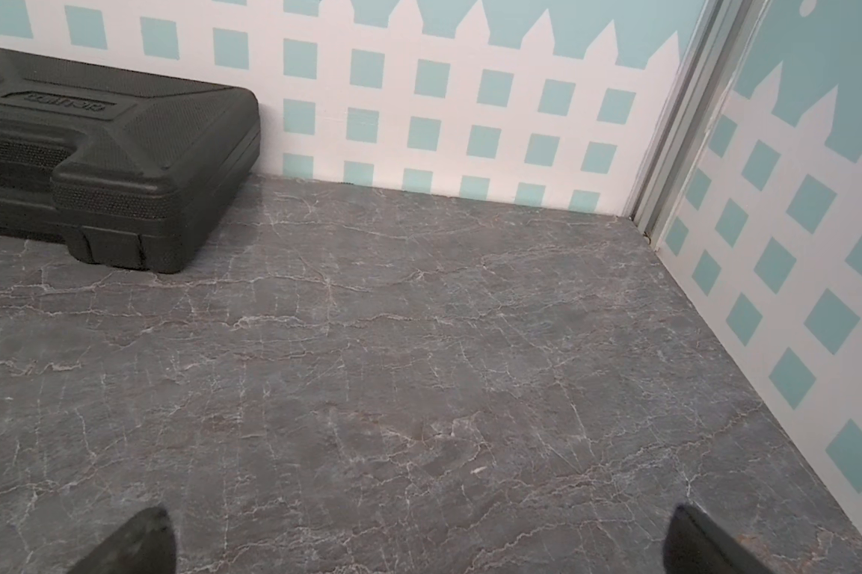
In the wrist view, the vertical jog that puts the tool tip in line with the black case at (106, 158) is 5 mm up.
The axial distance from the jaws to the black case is 235 mm.
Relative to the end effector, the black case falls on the left.
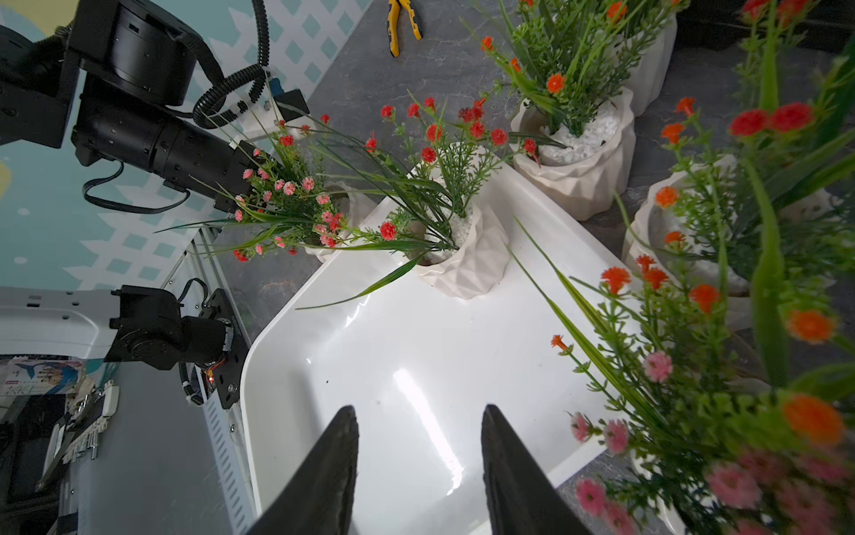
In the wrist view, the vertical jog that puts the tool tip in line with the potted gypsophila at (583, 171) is 45 mm up.
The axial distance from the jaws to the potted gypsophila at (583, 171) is 158 mm.
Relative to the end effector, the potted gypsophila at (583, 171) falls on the right.
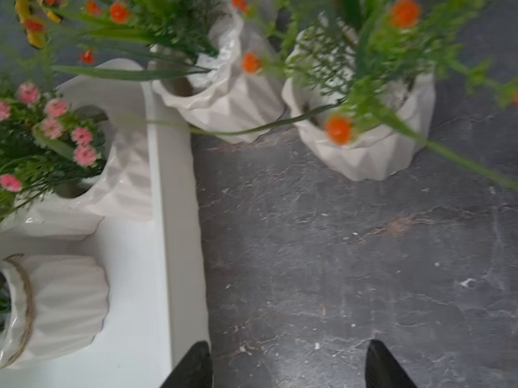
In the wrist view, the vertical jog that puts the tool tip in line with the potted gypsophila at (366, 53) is 79 mm up.
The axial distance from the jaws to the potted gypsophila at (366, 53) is 64 mm.
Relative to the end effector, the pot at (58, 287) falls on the left.
